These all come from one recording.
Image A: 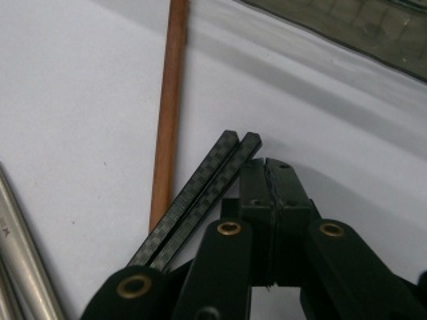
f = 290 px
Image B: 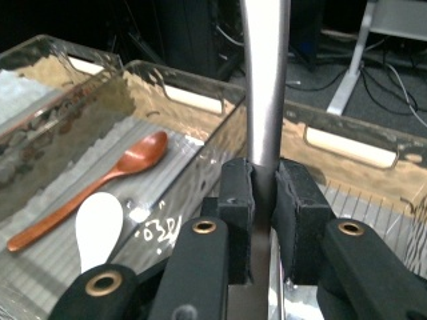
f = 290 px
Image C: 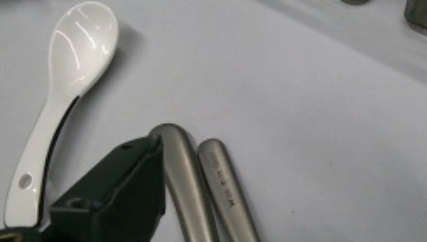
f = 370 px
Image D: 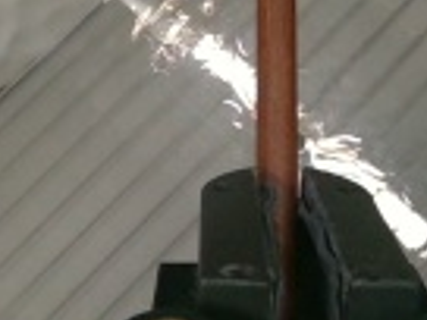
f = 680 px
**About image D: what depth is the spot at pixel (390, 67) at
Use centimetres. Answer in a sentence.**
The z-distance from the camera to the spot at pixel (390, 67) is 19.5 centimetres.

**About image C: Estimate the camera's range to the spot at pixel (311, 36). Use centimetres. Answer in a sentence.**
The photo places the spot at pixel (311, 36) at a depth of 20.0 centimetres.

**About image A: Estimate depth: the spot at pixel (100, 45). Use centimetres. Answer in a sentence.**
The depth at the spot at pixel (100, 45) is 13.8 centimetres.

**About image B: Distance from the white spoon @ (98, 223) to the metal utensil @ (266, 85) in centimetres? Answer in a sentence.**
The distance of the metal utensil @ (266, 85) from the white spoon @ (98, 223) is about 23.3 centimetres.

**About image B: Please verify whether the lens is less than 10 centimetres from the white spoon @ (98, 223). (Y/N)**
N

